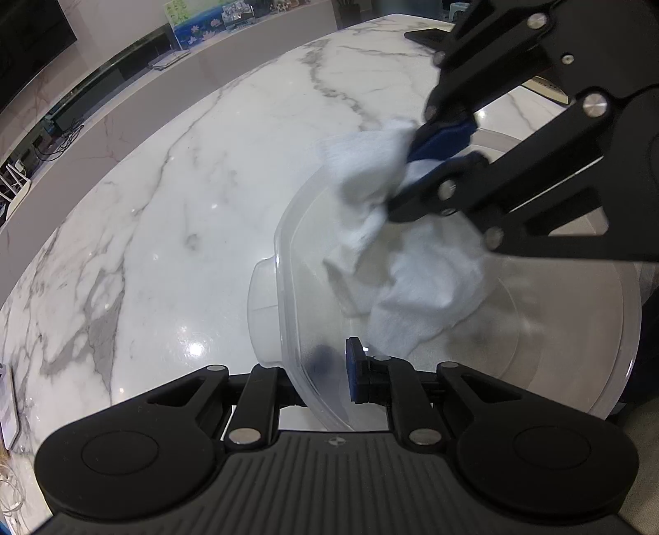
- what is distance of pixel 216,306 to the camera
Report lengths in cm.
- 17.7 centimeters
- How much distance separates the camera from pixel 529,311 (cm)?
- 14.1 centimeters
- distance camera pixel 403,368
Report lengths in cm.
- 9.1 centimeters
